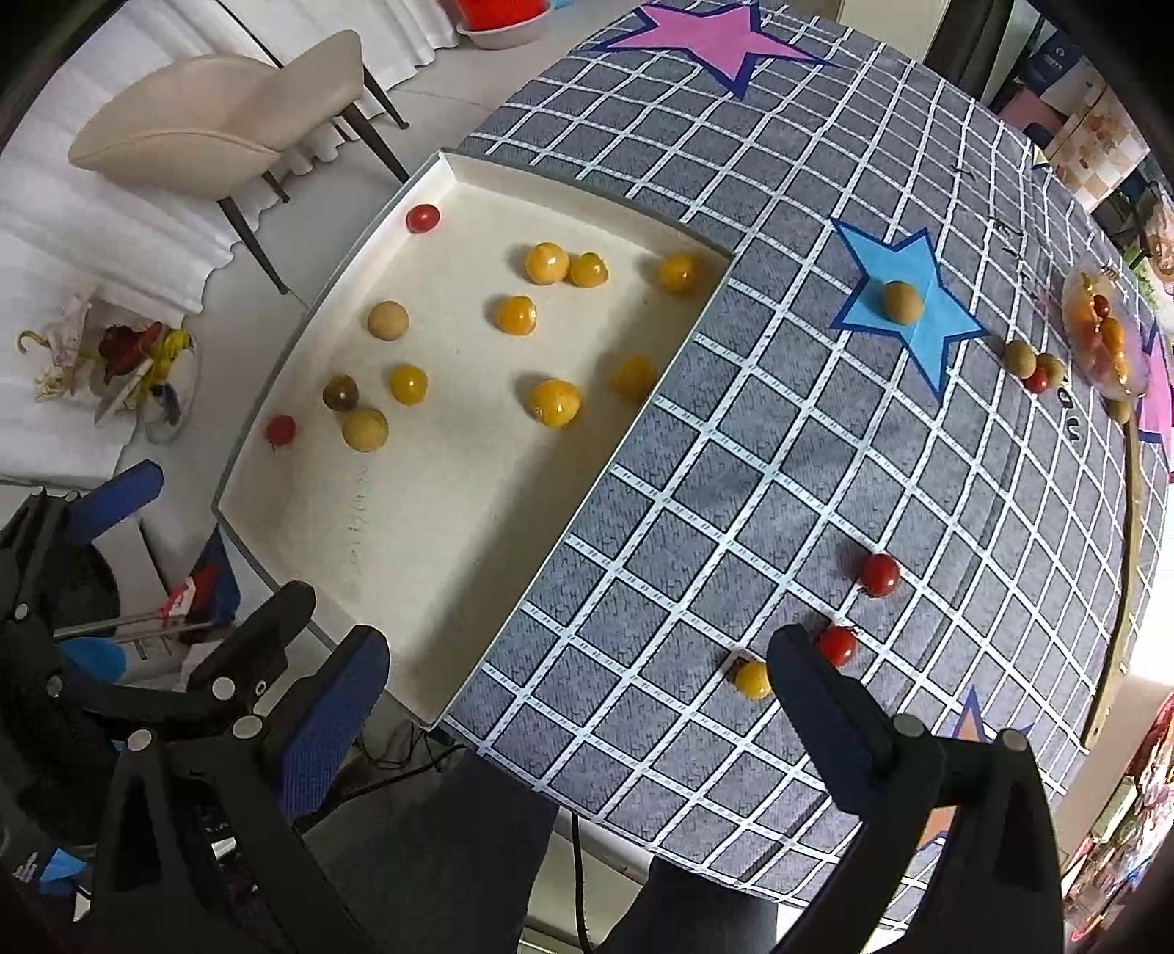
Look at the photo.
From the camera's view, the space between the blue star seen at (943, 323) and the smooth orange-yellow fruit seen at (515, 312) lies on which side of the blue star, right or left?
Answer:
left
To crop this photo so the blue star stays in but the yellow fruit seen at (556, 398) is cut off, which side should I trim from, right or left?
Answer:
left
